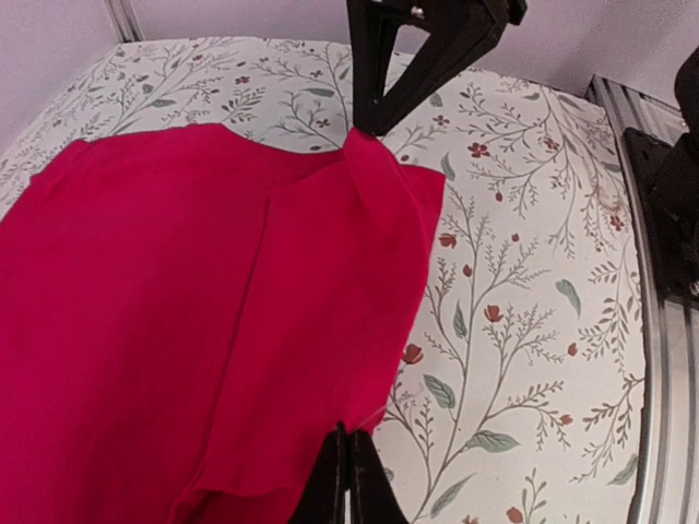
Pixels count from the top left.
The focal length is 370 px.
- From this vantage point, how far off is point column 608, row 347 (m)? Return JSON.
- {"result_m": 0.192}
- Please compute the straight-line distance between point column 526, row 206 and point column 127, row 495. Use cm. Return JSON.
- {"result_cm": 32.1}
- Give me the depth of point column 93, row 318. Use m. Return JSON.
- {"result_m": 0.210}
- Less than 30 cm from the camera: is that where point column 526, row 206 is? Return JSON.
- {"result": true}
